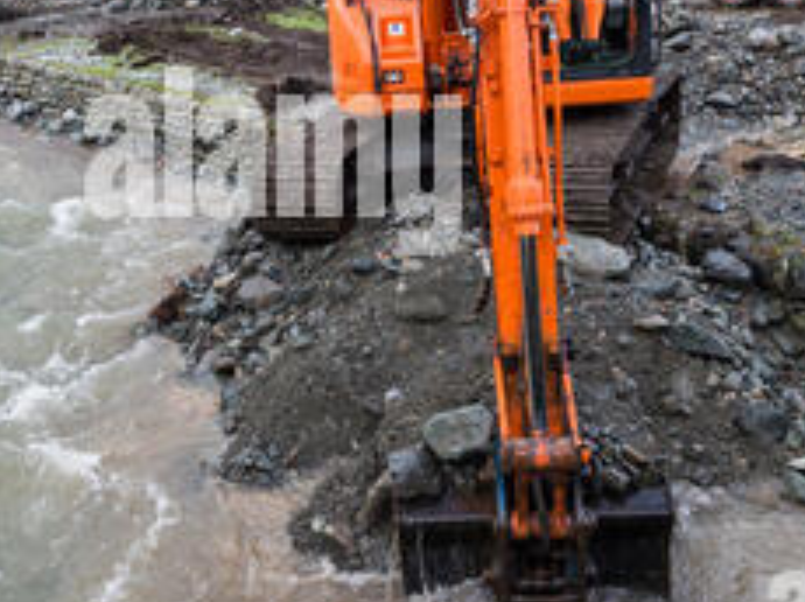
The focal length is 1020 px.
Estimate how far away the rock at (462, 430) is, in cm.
460.2
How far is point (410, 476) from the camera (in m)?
4.59
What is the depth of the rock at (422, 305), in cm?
616.6
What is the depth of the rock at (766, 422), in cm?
549.2
